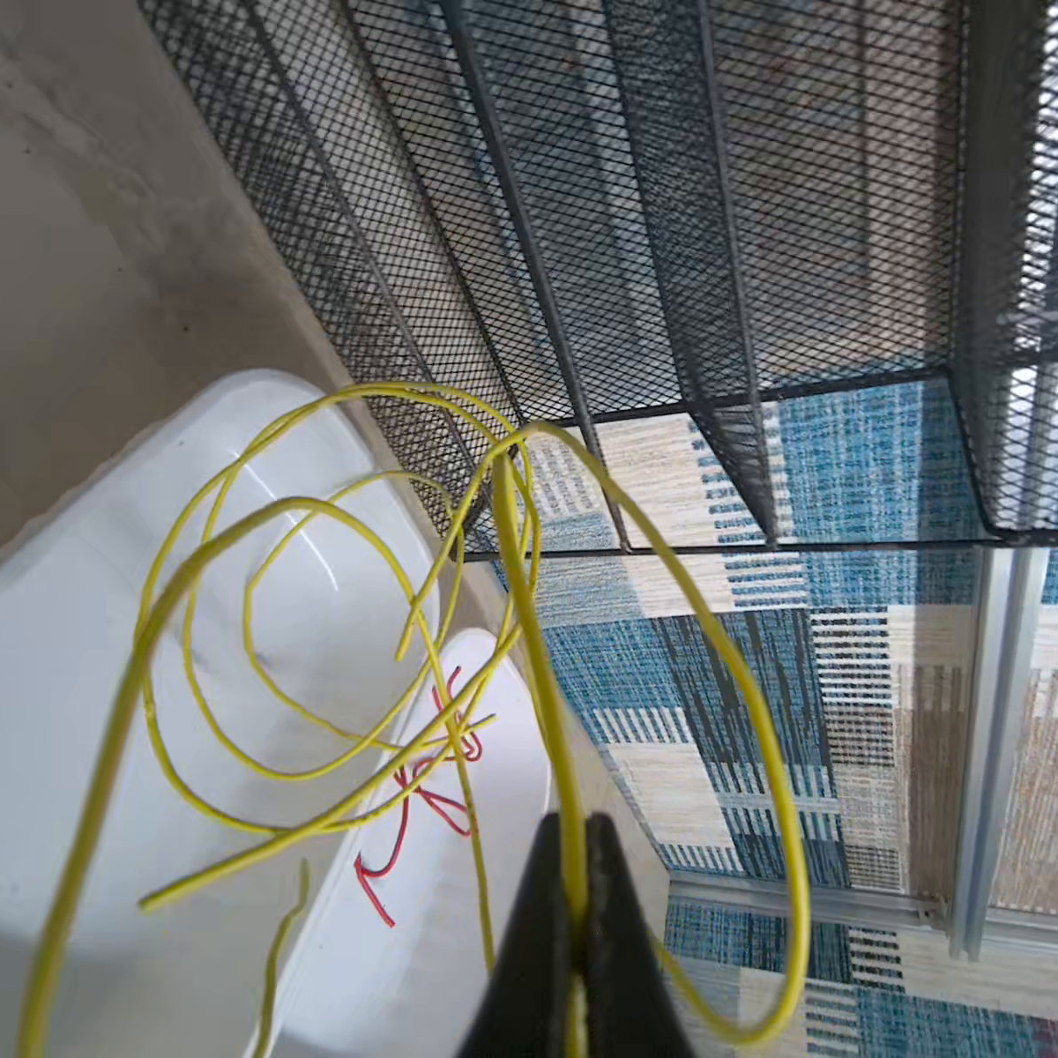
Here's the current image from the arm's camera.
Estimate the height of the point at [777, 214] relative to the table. Its height is 10.1 inches.
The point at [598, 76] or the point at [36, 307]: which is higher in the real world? The point at [598, 76] is higher.
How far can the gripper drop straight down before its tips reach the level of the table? I'd estimate 8.7 inches.
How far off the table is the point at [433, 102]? Its height is 4.1 inches.
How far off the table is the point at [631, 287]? Its height is 6.7 inches.
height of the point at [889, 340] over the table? It's 12.1 inches up.
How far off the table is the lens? The camera is at 10.4 inches.
